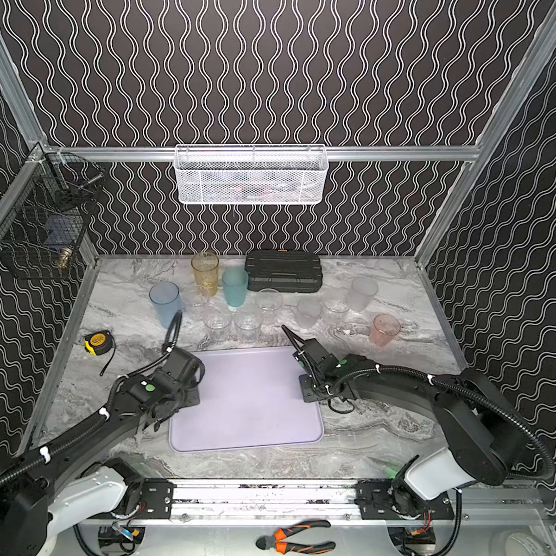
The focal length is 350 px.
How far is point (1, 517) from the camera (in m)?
0.430
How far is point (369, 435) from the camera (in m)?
0.850
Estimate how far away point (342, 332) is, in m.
1.036
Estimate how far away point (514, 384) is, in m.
0.832
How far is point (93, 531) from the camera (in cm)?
73.2
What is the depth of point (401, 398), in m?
0.550
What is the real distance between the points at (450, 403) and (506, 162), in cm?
74.7
